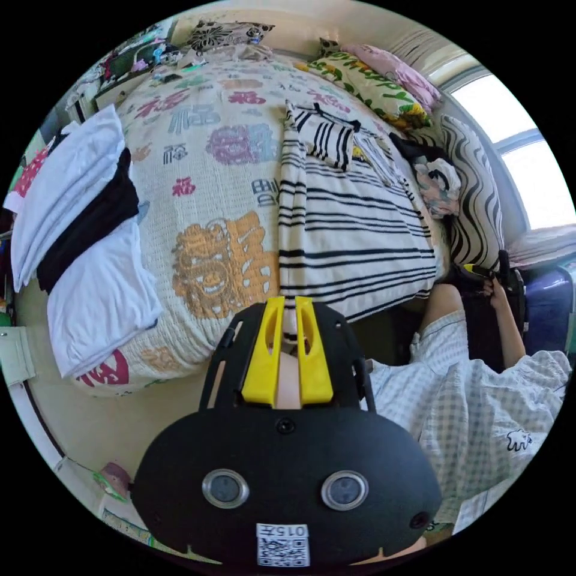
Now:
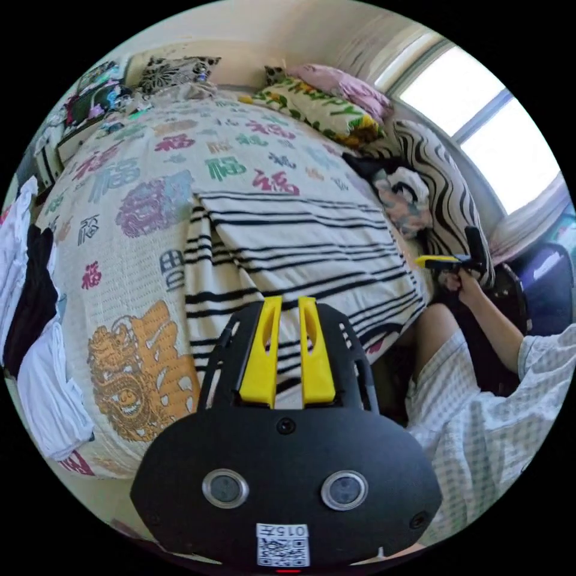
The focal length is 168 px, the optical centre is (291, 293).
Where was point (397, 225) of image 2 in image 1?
[428, 205]
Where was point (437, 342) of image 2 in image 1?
[443, 310]
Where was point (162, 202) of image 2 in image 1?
[249, 144]
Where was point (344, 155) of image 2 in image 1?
[391, 134]
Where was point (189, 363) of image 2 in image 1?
[272, 257]
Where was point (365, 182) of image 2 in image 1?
[406, 162]
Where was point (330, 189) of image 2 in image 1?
[377, 164]
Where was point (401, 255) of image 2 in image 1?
[428, 231]
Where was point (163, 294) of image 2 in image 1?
[255, 207]
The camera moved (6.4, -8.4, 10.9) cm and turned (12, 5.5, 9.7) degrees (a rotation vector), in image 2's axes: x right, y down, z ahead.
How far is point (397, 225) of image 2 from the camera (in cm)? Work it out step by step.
Match in image 1: (428, 205)
Lens distortion: too large to triangulate
Depth by eye ~ 55.4 cm
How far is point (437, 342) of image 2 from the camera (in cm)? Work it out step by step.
Match in image 1: (443, 310)
Lens distortion: too large to triangulate
Depth by eye ~ 37.3 cm
